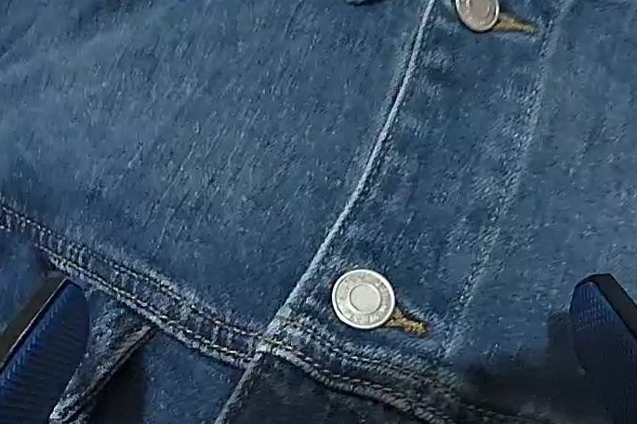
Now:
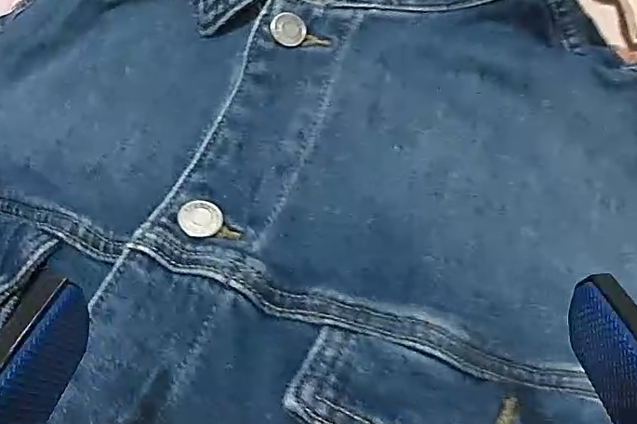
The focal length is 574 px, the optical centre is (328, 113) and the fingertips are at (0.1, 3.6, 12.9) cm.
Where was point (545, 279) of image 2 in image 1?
out of view
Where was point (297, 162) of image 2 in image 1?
[497, 211]
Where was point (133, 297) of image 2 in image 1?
out of view
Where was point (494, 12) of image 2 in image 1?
out of view
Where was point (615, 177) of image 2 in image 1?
out of view
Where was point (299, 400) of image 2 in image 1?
out of view
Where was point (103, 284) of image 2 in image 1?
[225, 407]
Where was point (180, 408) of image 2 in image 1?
out of view
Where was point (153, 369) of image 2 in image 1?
out of view
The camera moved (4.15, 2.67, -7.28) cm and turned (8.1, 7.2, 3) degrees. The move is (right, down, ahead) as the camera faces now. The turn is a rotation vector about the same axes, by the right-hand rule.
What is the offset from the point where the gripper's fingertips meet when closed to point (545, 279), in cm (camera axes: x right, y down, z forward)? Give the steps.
Match in image 1: out of view, so can't triangulate
Depth by eye: about 19.1 cm
Right of the camera: about 7.9 cm
Down from the camera: about 6.0 cm
Offset = (right, down, depth) - fingertips = (7.9, 6.0, 19.1) - (0.1, 3.6, 12.9) = (7.8, 2.4, 6.2) cm
Between the fingers? no
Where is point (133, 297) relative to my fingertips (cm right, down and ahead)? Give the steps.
Match in image 1: out of view, so can't triangulate
Depth by eye: about 17.4 cm
Right of the camera: about -6.4 cm
Down from the camera: about 6.0 cm
Offset = (right, down, depth) - fingertips = (-6.4, 6.0, 17.4) - (0.1, 3.6, 12.9) = (-6.5, 2.4, 4.5) cm
Between the fingers? no
